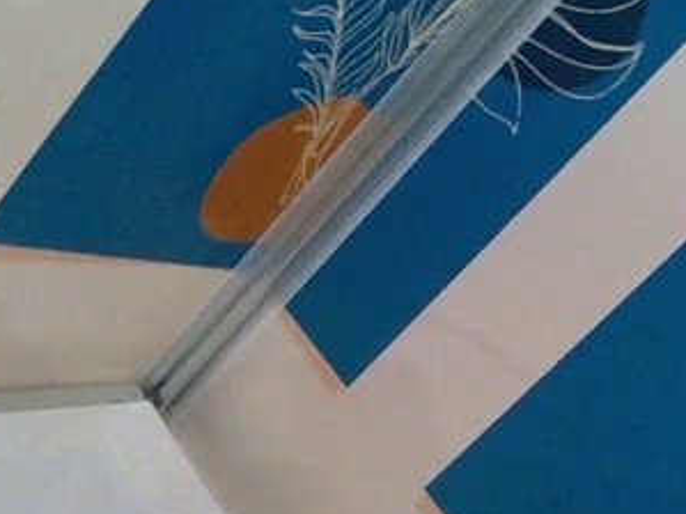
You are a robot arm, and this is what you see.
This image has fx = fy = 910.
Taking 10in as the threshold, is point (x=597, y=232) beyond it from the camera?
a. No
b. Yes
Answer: b
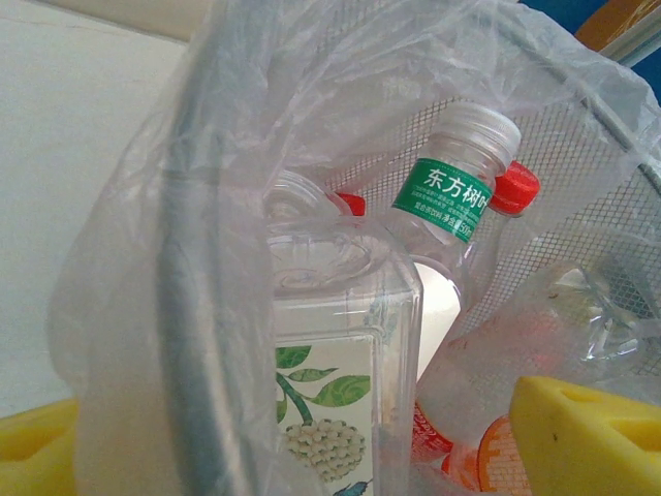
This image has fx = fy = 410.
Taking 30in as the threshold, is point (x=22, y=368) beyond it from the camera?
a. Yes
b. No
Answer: b
